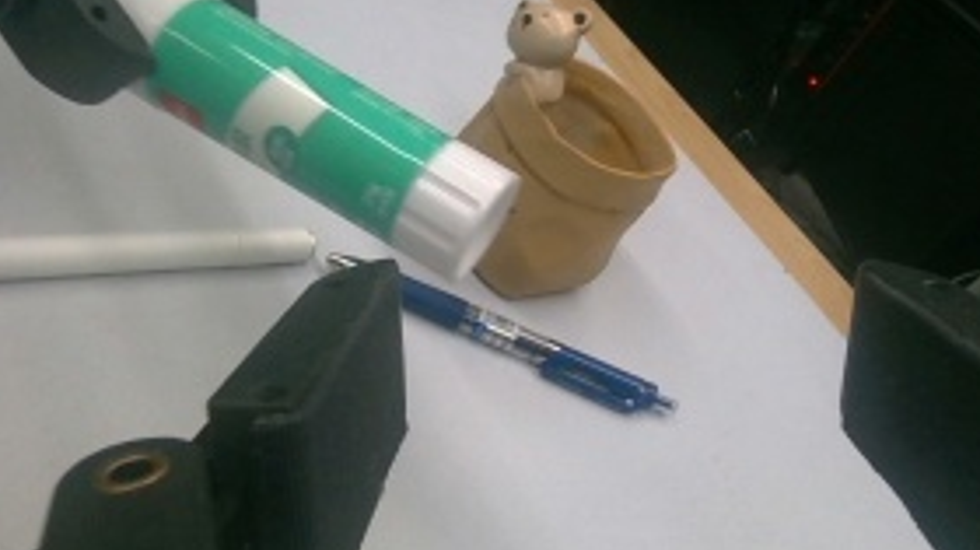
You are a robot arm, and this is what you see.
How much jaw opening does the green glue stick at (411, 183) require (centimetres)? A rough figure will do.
The green glue stick at (411, 183): about 2 cm.
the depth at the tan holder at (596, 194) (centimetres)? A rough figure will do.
Maybe 28 cm.
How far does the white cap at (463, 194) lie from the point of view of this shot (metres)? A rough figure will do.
Maybe 0.14 m.
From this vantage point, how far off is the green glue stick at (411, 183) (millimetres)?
Roughly 138 mm.
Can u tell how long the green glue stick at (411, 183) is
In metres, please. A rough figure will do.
It measures roughly 0.08 m.
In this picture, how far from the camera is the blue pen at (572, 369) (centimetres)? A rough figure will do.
Depth: 30 cm.
